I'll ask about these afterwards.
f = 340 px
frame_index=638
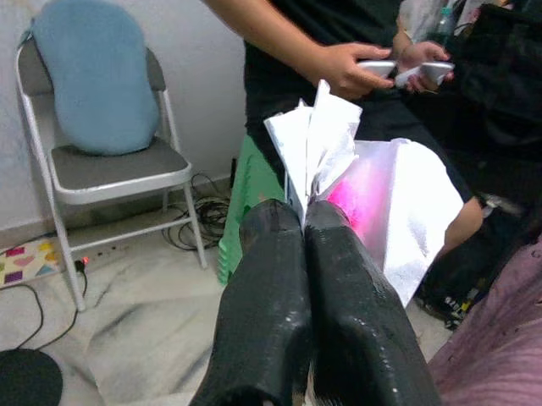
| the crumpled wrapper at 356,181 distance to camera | 11.8 cm |
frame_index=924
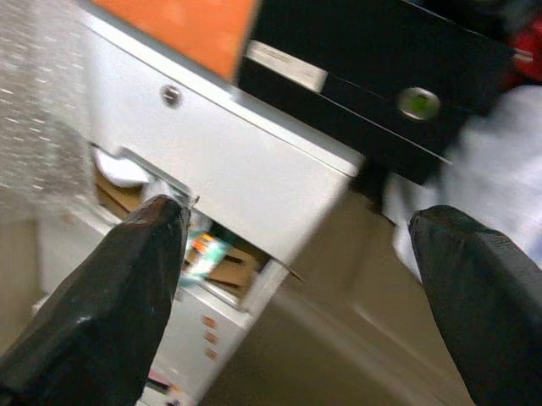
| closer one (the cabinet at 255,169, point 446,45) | point 446,45 |
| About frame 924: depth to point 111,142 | 45.2 cm |
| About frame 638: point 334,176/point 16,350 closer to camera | point 334,176 |
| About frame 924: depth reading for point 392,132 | 30.2 cm |
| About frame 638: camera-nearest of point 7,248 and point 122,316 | point 122,316 |
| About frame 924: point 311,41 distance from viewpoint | 29.0 cm |
